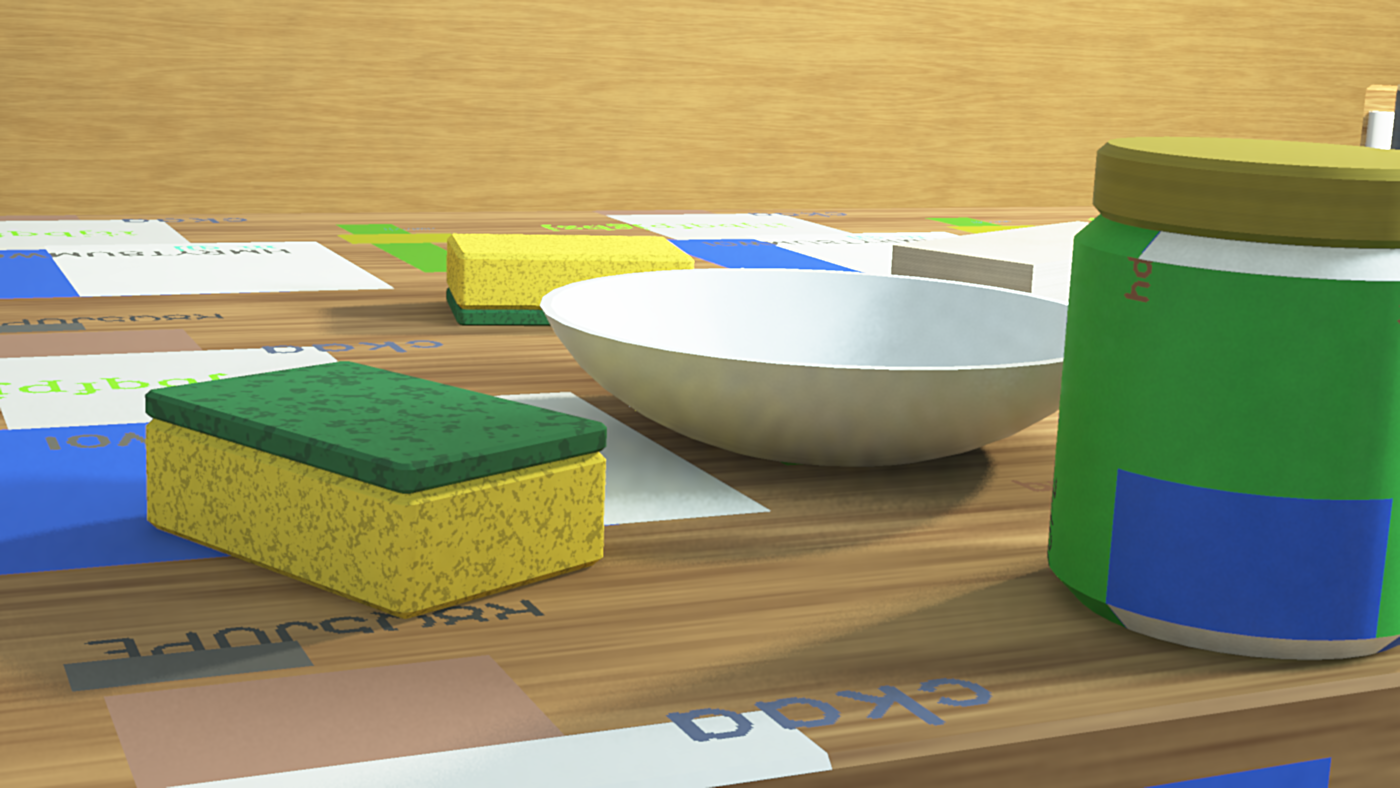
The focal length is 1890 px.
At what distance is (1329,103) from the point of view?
367.0 cm

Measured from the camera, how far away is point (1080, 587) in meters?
0.384

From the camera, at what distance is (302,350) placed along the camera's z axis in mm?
629

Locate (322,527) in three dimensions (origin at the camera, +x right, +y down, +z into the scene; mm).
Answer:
(-76, 27, 378)

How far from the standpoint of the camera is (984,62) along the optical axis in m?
3.415

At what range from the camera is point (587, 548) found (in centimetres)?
40.3

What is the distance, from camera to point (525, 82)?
3152 mm

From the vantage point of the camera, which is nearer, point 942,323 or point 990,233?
point 942,323

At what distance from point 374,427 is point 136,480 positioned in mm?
101

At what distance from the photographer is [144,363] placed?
1.961ft

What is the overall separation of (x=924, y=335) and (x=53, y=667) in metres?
0.325

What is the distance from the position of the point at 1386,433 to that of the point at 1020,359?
0.216 meters

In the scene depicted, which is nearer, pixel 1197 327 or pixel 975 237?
pixel 1197 327

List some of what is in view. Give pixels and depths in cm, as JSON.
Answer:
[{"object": "bowl", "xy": [819, 332], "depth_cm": 60.1}]

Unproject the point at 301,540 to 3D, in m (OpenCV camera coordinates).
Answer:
(-0.081, 0.030, 0.383)

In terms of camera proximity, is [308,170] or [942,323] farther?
[308,170]

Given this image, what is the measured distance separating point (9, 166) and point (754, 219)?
7.154ft

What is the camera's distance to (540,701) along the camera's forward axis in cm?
32.9
